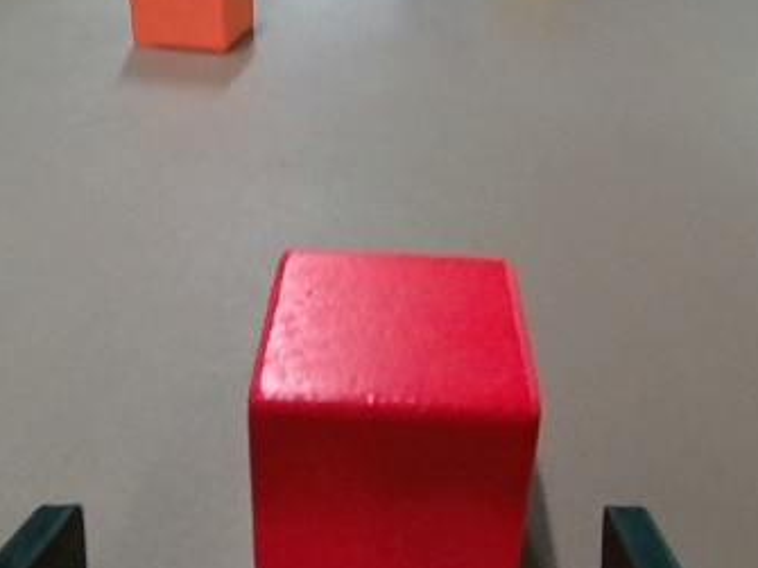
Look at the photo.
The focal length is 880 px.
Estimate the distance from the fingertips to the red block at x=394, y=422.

The gap from the gripper tips to the red block at x=394, y=422 is around 0.034 meters.

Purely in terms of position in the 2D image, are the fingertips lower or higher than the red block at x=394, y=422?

In the 2D image, the fingertips appear lower than the red block at x=394, y=422.

